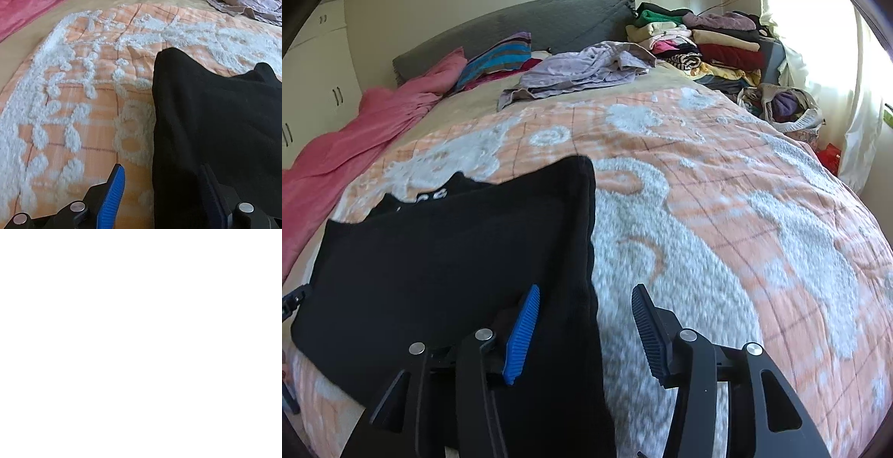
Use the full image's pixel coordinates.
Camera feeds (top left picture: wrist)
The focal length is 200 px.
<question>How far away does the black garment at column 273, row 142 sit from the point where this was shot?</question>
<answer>12.9 centimeters</answer>
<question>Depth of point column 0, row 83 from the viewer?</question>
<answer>23.7 centimeters</answer>
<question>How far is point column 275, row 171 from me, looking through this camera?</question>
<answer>11.2 centimeters</answer>
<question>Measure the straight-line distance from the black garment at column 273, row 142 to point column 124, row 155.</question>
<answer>12.0 centimeters</answer>
